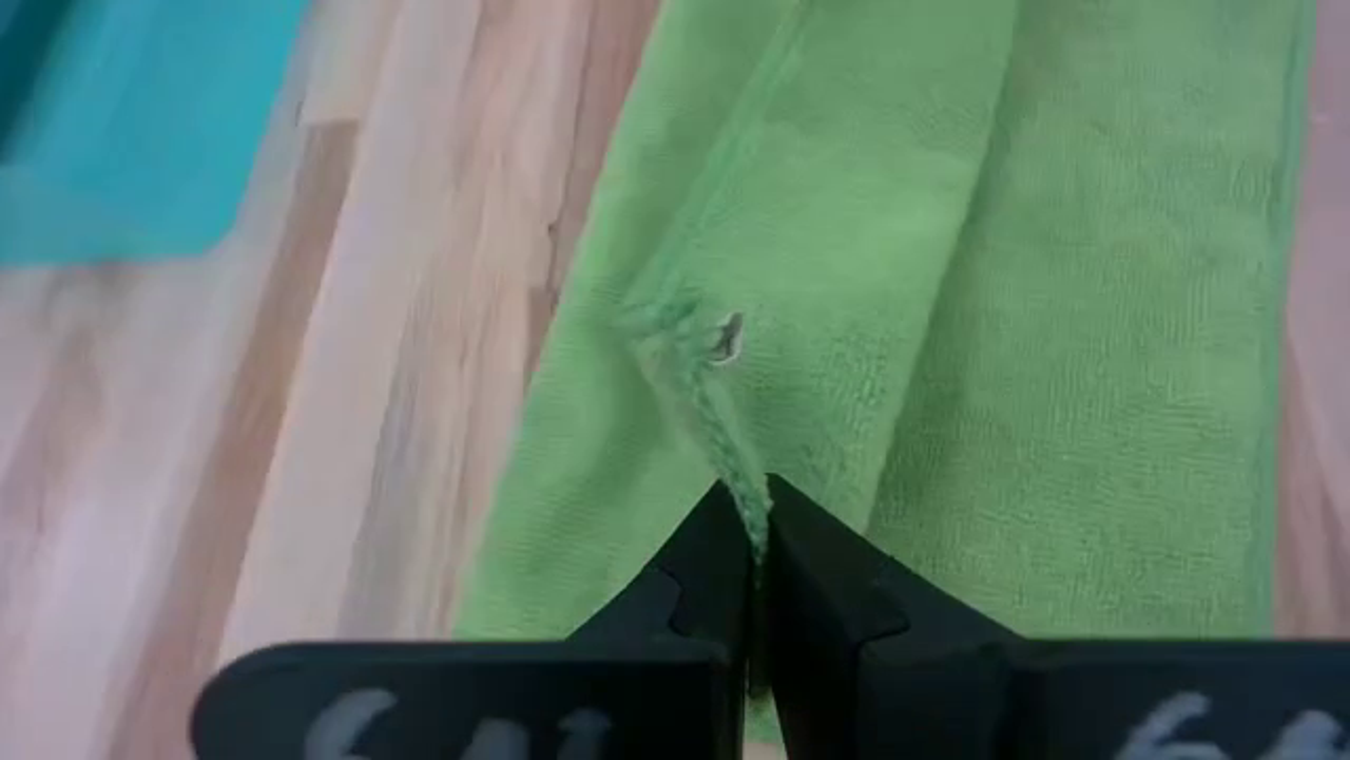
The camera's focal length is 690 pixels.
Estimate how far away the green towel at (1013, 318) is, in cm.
18.4
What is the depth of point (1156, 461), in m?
0.166
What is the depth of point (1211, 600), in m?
0.154
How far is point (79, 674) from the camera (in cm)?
22.8
